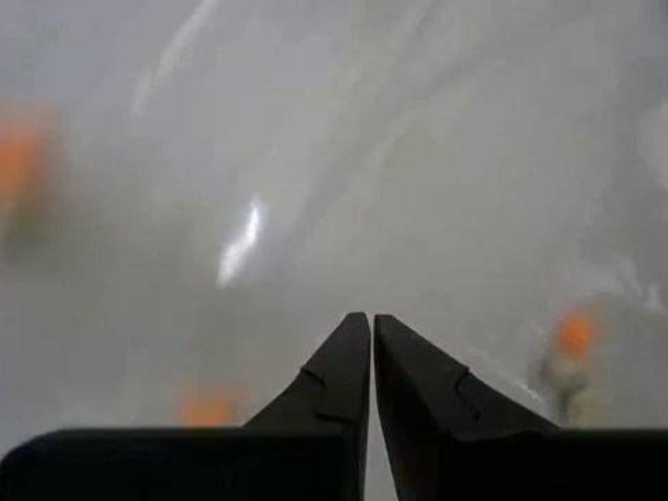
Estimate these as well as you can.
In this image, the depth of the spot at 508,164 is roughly 22 cm.
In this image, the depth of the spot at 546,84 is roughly 23 cm.
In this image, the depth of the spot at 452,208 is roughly 21 cm.
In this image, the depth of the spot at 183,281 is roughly 16 cm.
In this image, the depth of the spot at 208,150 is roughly 16 cm.
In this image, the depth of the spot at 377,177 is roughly 19 cm.
